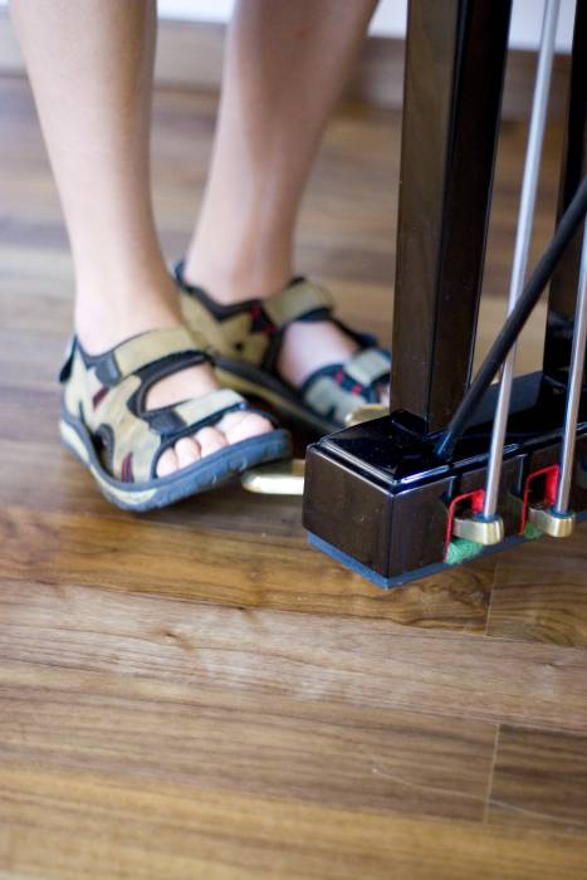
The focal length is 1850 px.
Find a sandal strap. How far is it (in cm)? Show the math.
Pixel: (145, 353)
Endpoints: (88, 366), (196, 337)
Size in the image = √((196 - 88)² + (366 - 337)²) = 112 px
Actual size ≈ 7.7 cm
Distance = focal length × actual size / size in the image = 1850 × 7.7 / 112 = 127.2 cm
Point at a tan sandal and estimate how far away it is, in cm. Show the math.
Pixel: (150, 433)
Endpoints: (59, 377), (280, 458)
Size in the image = √((280 - 59)² + (458 - 377)²) = 235 px
Actual size ≈ 16.1 cm
Distance = focal length × actual size / size in the image = 1850 × 16.1 / 235 = 126.7 cm
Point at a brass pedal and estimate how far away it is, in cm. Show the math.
Pixel: (275, 478)
Endpoints: (240, 482), (303, 475)
Size in the image = √((303 - 240)² + (482 - 475)²) = 63 px
Actual size ≈ 4.1 cm
Distance = focal length × actual size / size in the image = 1850 × 4.1 / 63 = 120.4 cm
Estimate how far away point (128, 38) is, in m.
1.184
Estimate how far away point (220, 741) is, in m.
1.054
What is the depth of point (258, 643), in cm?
112.8
